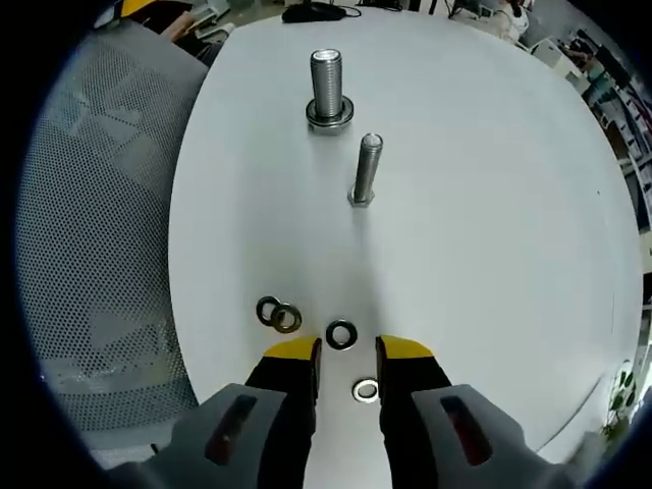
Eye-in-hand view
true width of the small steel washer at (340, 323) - 2 centimetres
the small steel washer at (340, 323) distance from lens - 12 centimetres
